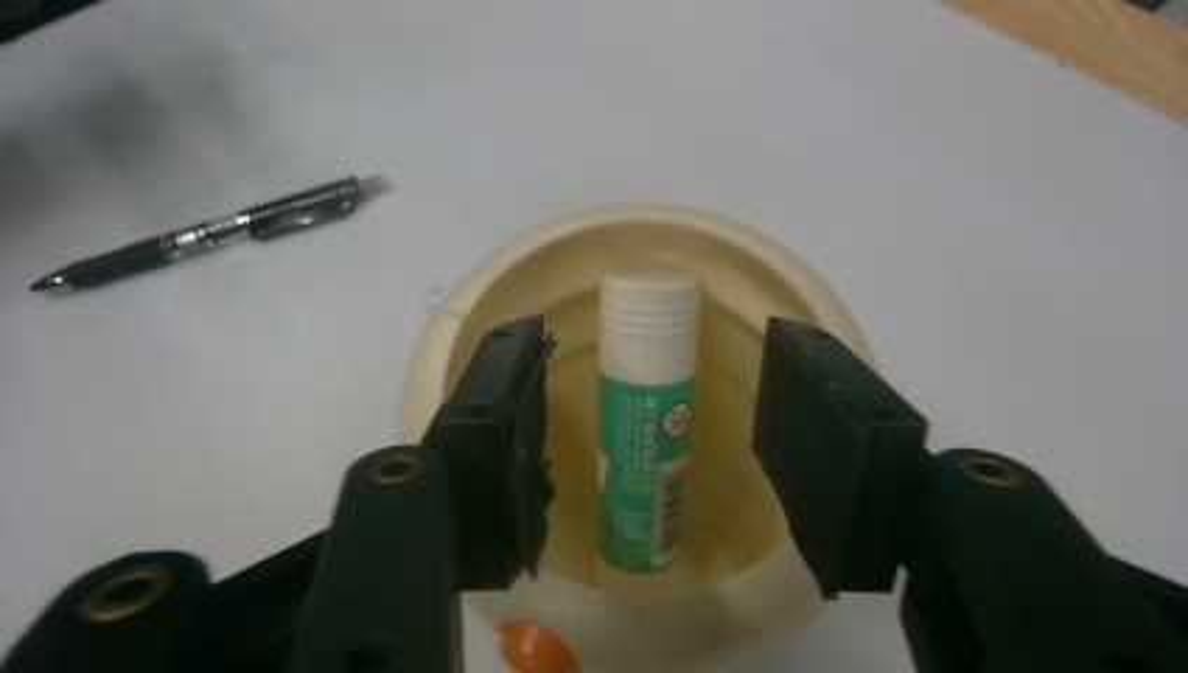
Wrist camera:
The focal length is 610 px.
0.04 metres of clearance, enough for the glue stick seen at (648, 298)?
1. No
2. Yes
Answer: 2
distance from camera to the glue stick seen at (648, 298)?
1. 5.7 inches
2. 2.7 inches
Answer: 1
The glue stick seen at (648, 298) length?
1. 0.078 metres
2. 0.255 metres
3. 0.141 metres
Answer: 1
